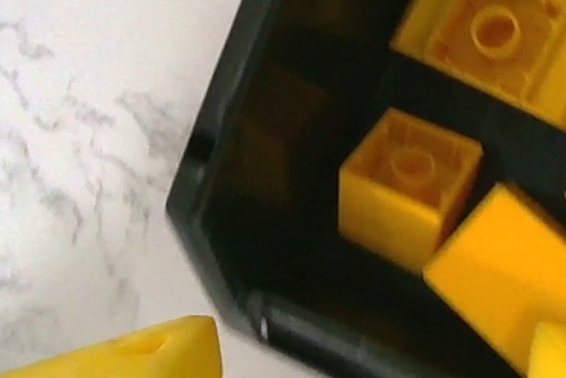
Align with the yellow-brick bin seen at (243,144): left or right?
I'd say left.
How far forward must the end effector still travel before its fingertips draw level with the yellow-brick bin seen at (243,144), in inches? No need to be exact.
It's 2 in.
